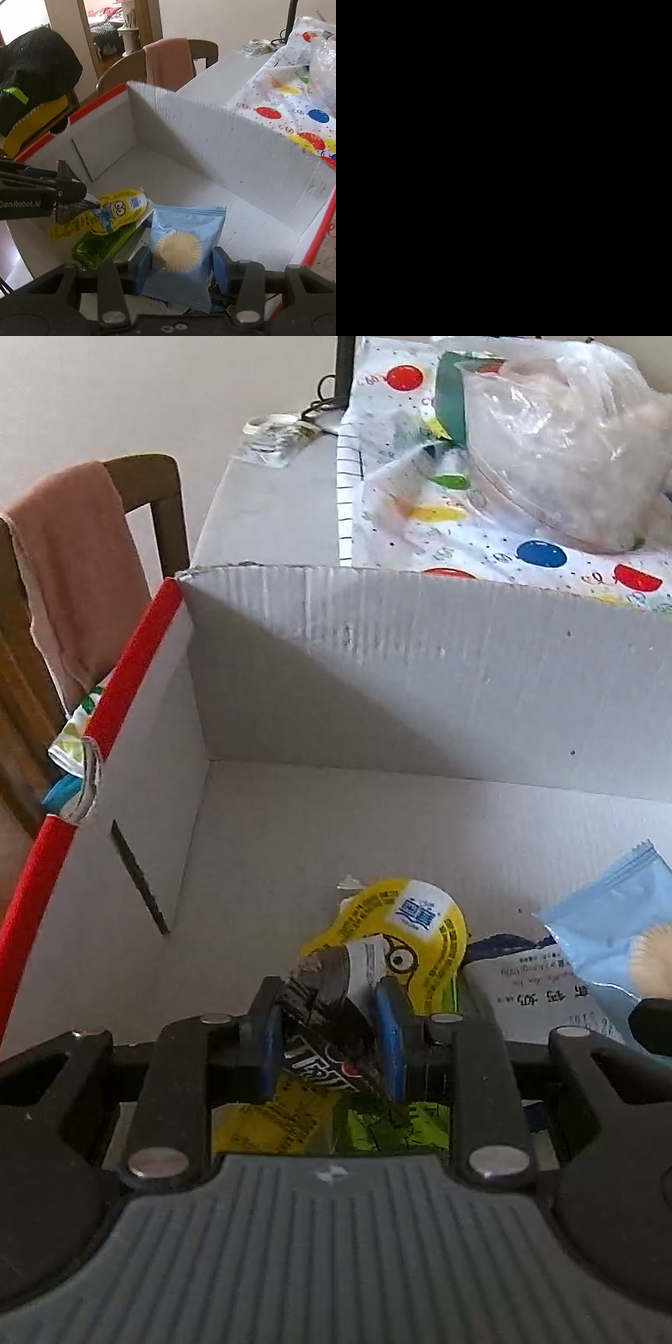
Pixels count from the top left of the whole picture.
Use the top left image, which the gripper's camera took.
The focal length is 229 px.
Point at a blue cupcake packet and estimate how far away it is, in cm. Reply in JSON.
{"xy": [184, 254], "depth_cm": 14.1}
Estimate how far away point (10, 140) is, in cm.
122.9
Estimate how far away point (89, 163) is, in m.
0.291
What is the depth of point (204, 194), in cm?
28.7
